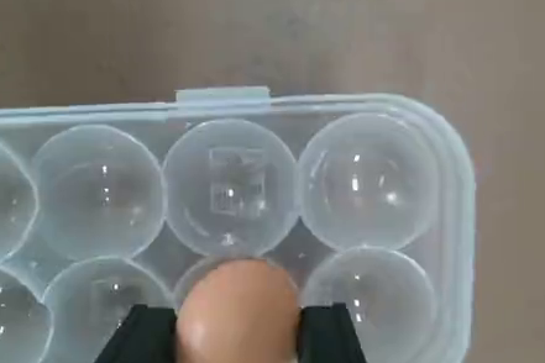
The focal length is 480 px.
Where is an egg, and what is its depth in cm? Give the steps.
Location: (237, 319)
Opposite edges: (177, 332), (295, 332)
Apparent size = 295 - 177 = 118 px
True size ≈ 3.1 cm
Depth = focal length × true size / apparent size = 480 × 3.1 / 118 = 12.6 cm
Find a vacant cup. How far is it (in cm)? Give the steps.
Location: (230, 169)
Opposite edges: (168, 191), (294, 184)
Apparent size = √((294 - 168)² + (191 - 184)²) = 126 px
True size ≈ 4.6 cm
Depth = focal length × true size / apparent size = 480 × 4.6 / 126 = 17.5 cm
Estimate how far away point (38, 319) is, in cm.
18.2
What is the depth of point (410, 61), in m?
0.188
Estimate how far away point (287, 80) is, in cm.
18.9
